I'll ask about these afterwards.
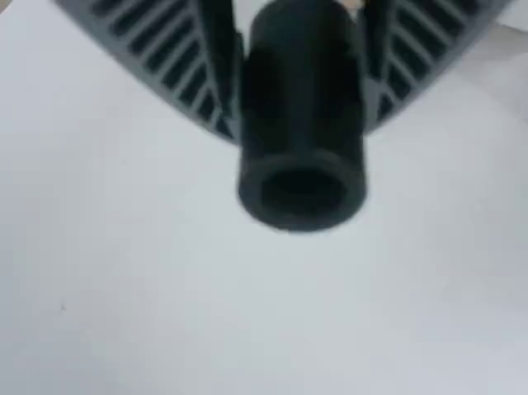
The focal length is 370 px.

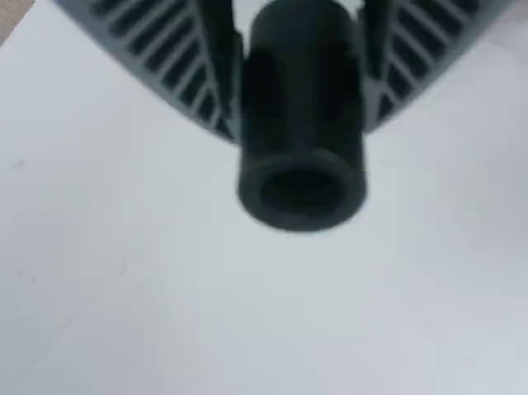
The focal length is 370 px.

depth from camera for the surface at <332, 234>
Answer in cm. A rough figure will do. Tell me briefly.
Somewhere near 27 centimetres.
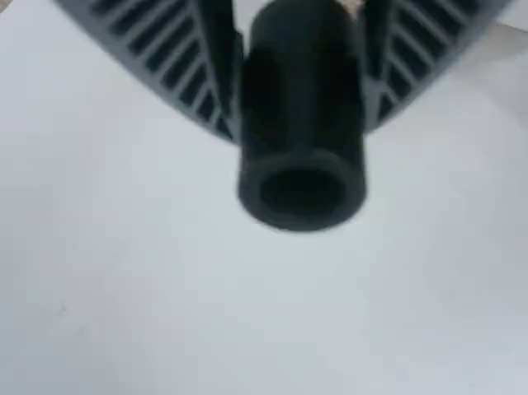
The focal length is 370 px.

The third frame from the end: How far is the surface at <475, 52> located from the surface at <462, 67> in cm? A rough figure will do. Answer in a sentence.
I'd say 1 centimetre.
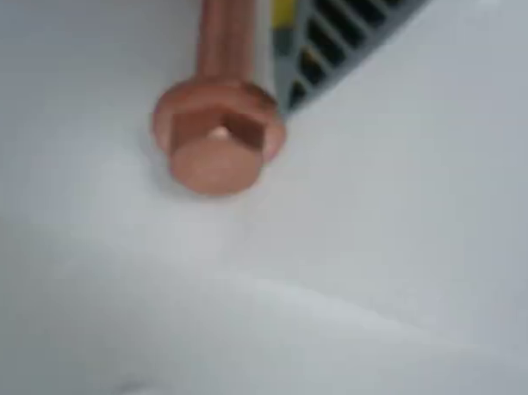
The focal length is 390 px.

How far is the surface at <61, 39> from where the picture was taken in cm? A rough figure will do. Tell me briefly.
Roughly 12 centimetres from the viewpoint.
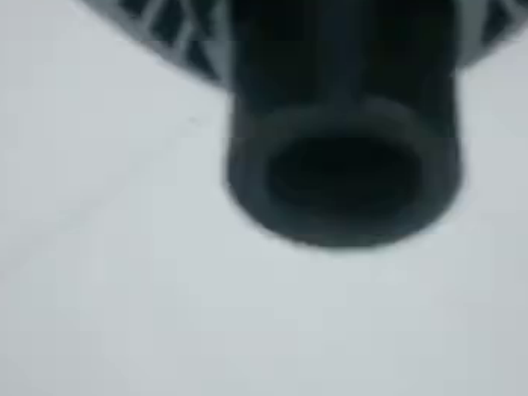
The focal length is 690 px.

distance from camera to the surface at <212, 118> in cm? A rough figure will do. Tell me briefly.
Maybe 24 centimetres.
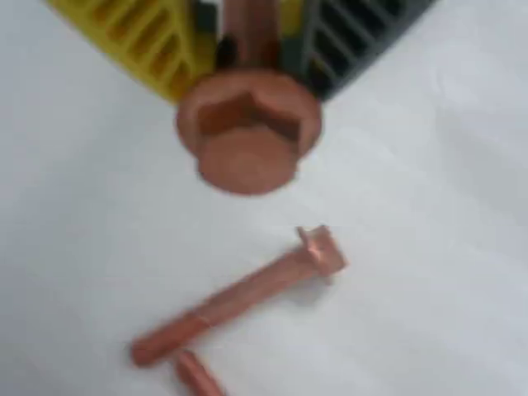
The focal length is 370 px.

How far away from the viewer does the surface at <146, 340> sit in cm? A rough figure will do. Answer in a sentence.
The camera is 27 centimetres from the surface at <146, 340>.
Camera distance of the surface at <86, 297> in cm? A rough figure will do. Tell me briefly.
Maybe 27 centimetres.
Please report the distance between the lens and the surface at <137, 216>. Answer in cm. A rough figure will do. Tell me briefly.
About 26 centimetres.
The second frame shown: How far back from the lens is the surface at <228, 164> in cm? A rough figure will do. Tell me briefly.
Approximately 26 centimetres.
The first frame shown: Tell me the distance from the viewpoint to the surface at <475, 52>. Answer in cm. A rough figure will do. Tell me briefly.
Roughly 23 centimetres from the viewpoint.
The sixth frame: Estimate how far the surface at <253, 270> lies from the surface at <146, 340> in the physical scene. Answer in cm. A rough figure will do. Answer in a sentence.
It's about 9 centimetres.
